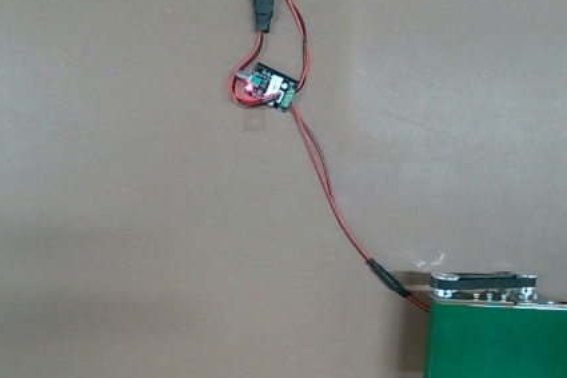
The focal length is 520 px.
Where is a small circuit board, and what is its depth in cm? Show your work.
Location: (266, 80)
Edge pixels: (249, 76), (293, 98)
Apparent size = sqrt((293 - 249)^2 + (98 - 76)^2) = 49 px
Physical size: about 5.2 cm
Distance from the camera = focal length * physical size / apparent size = 520 * 5.2 / 49 = 55.2 cm
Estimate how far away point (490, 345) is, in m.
0.523
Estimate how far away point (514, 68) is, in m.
0.552
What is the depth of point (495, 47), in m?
0.549
